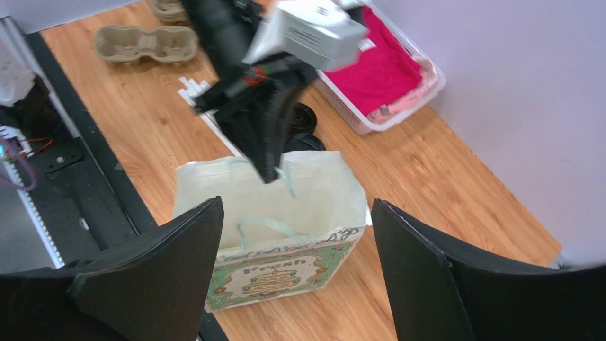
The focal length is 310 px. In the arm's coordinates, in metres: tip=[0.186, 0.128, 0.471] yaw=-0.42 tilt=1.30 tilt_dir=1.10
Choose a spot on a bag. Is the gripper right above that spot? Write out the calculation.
Bag: at (274, 262)
Going straight down, the gripper lands at: (263, 259)
Gap right in the image ≈ 0.014 m
Gap up in the image ≈ 0.000 m
Image right, in the arm's axes = (cos(yaw), sin(yaw)) = (cos(-0.42), sin(-0.42)) = (0.913, -0.408)
Image up, in the arm's axes = (-sin(yaw), cos(yaw)) = (0.408, 0.913)
Move = gap right · image right + gap up · image up = 0.014 · (0.913, -0.408) + 0.000 · (0.408, 0.913) = (0.013, -0.006) m
New position = tip + move = (0.186, 0.128) + (0.013, -0.006) = (0.199, 0.122) m
Length of the move = √(0.013² + (-0.006)²) = 0.014 m
Lined up (within 0.02 m)? 0.014 < 0.02, so yes
